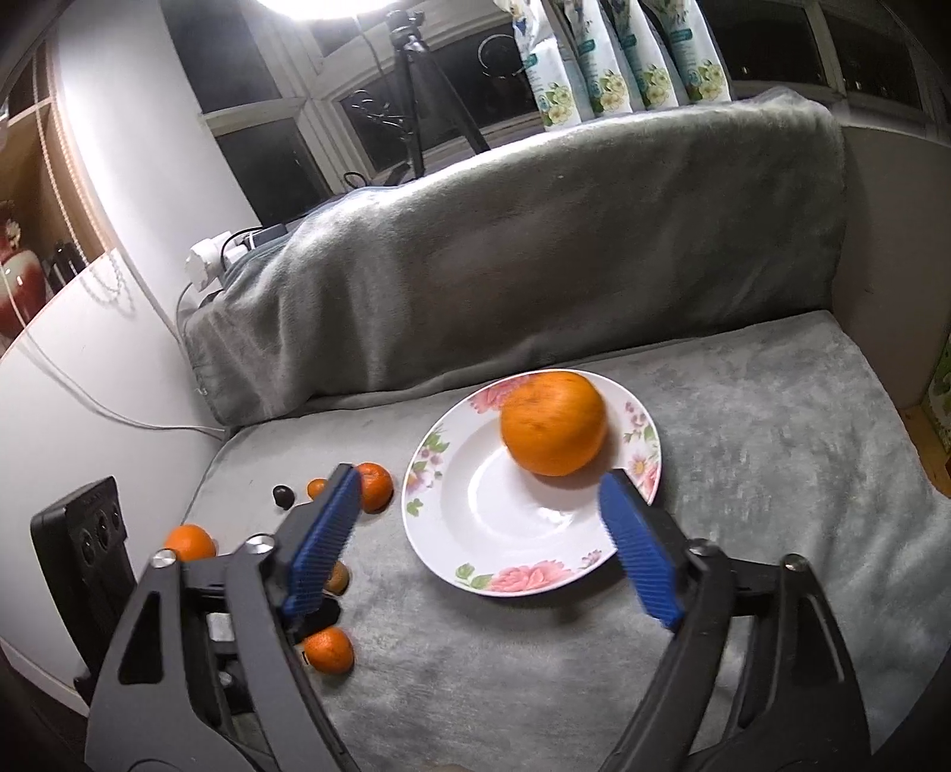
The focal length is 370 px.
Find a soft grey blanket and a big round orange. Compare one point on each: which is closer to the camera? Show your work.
Soft grey blanket: at (773, 475), depth ≈ 17.1 cm
Big round orange: at (553, 423), depth ≈ 21.4 cm
Depths: 17.1 < 21.4
Closer to the camera: soft grey blanket
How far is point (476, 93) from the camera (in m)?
0.814
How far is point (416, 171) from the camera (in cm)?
36.0
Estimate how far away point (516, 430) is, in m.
0.232
